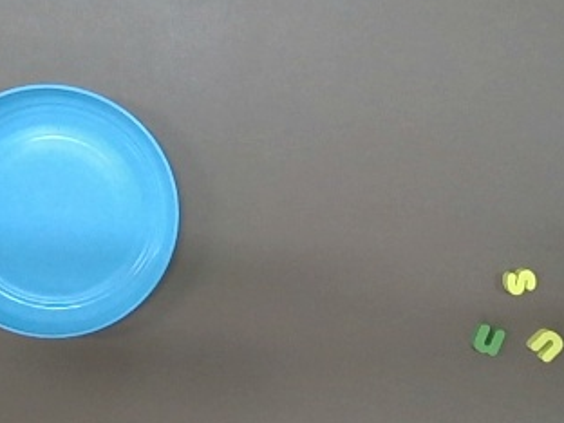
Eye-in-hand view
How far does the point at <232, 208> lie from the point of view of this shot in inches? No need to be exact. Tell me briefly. Approximately 22 inches.
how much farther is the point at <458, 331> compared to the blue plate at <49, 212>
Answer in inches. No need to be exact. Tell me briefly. My estimate is 3 inches.
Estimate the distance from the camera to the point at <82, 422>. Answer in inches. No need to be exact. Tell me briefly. Close to 22 inches.
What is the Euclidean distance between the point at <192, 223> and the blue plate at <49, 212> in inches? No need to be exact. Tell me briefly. About 5 inches apart.
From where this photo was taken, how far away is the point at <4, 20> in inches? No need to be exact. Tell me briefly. 20 inches.
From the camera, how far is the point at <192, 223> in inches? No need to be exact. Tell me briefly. Roughly 22 inches.
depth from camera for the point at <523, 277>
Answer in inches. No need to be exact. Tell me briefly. The point at <523, 277> sits about 24 inches away.
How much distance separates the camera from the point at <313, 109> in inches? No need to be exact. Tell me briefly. Depth: 22 inches.
